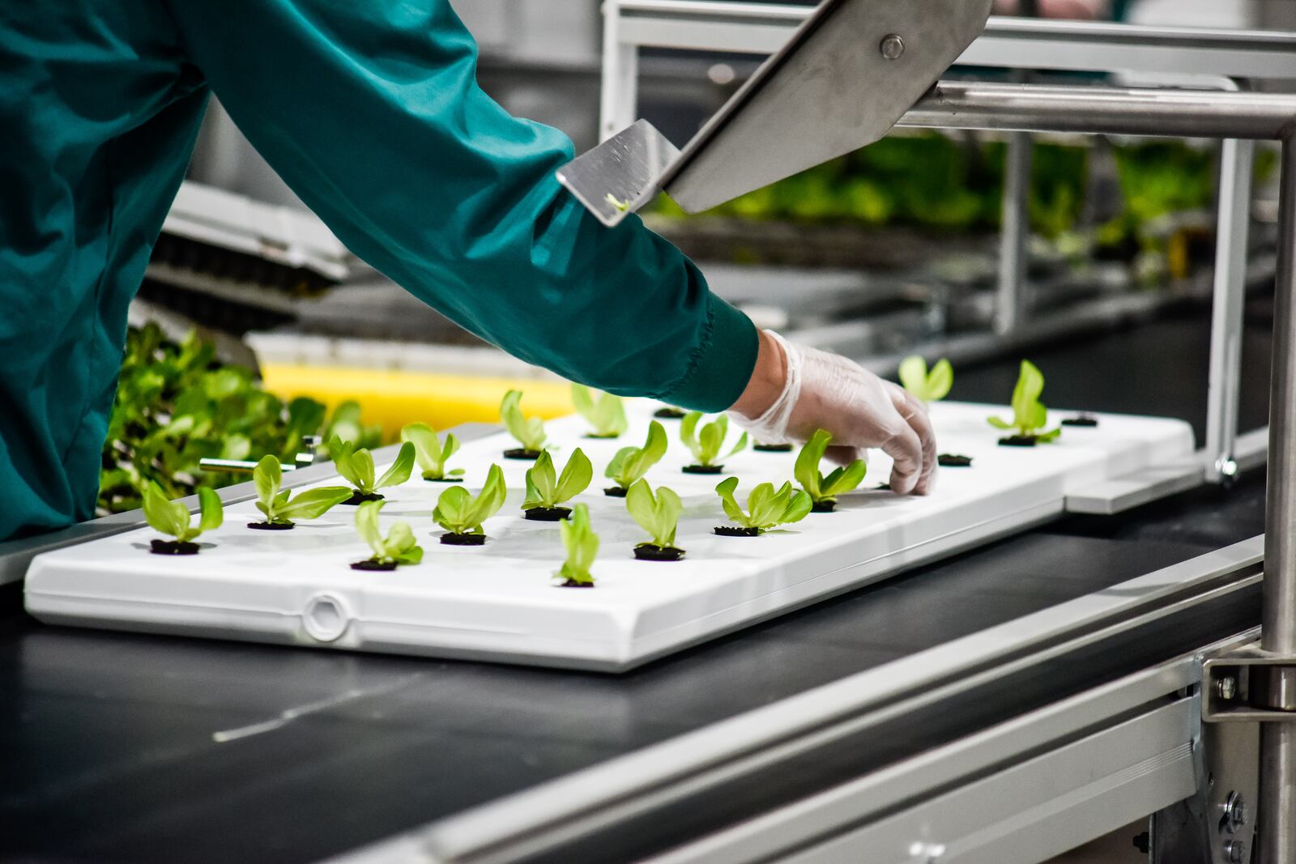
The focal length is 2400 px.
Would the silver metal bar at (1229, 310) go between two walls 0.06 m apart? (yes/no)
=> yes
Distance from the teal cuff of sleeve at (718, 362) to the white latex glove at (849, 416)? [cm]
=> 15.5
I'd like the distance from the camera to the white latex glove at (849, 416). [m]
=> 2.245
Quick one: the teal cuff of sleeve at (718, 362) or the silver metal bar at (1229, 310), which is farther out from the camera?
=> silver metal bar
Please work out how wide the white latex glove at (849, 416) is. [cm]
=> 8.7
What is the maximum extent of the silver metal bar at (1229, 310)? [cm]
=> 38.6
